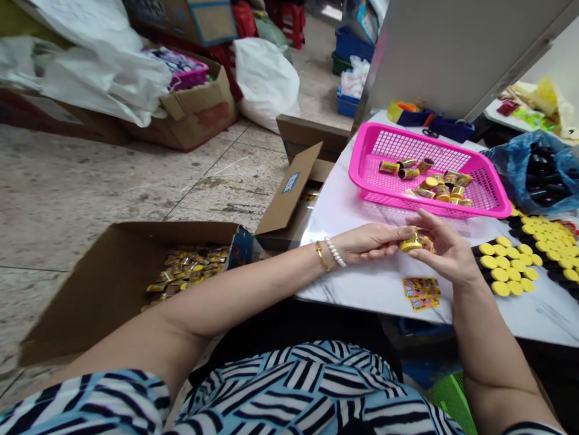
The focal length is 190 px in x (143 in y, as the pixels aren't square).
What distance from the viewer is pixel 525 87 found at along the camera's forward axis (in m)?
0.719

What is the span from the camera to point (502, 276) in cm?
24.1

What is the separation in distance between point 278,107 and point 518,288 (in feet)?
5.463

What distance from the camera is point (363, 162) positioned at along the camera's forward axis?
446mm

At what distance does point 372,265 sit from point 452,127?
680mm

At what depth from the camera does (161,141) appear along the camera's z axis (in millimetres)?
1397

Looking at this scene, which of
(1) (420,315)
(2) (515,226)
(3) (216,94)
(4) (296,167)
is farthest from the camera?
(3) (216,94)

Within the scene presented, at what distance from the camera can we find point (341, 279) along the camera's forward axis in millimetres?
310

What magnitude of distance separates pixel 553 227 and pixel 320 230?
58.6 centimetres

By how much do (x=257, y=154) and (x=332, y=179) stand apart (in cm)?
115.5

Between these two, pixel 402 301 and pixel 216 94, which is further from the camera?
pixel 216 94

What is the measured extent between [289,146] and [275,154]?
15.05 inches

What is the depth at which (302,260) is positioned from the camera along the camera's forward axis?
0.904 ft

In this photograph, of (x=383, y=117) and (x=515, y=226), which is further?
(x=383, y=117)

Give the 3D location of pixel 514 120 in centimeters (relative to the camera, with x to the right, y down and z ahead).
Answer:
(102.8, -63.1, 60.2)

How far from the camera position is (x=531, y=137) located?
299 millimetres

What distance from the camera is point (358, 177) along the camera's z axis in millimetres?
308

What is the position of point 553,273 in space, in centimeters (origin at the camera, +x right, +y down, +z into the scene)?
(59.4, 18.2, 26.5)

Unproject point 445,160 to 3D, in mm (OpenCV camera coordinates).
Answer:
(387, -200, 401)

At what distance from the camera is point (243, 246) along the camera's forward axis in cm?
85.0

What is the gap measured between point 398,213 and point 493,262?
0.223 meters

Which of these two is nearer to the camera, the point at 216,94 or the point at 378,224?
the point at 378,224

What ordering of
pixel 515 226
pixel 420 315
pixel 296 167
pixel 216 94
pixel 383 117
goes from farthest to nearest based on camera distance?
pixel 216 94 > pixel 296 167 > pixel 383 117 > pixel 515 226 > pixel 420 315
